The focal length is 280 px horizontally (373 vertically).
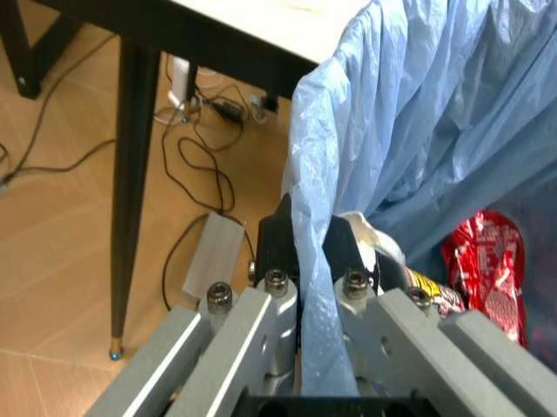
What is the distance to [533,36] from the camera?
0.158 metres

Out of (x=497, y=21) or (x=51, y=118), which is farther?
(x=51, y=118)

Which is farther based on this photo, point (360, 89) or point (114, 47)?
point (114, 47)

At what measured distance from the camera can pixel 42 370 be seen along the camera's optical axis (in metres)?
0.667

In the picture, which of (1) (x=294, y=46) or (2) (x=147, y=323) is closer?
(1) (x=294, y=46)

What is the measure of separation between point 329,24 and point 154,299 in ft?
2.551

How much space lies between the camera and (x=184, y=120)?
1.189 metres

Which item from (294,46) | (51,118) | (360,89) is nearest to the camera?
(360,89)

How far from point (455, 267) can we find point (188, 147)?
106.2 centimetres

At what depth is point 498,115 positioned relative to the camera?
175 millimetres

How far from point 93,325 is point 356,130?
0.834 metres

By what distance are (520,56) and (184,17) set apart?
0.778 ft

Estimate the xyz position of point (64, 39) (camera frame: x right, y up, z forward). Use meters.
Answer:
(-0.856, 0.522, 1.130)

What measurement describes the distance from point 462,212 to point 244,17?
0.204 metres

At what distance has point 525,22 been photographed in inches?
6.32

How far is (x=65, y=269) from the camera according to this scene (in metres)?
0.782

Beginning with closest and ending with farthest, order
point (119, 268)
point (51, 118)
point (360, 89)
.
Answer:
1. point (360, 89)
2. point (119, 268)
3. point (51, 118)

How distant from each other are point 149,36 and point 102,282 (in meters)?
0.719

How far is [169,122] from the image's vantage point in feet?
3.783

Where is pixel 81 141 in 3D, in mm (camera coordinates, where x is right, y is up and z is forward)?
(-686, 184, 984)

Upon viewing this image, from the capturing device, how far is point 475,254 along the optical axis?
21.0cm

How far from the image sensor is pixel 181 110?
3.914 ft

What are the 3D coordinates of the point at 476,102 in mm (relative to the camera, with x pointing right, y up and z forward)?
(130, 53, 180)
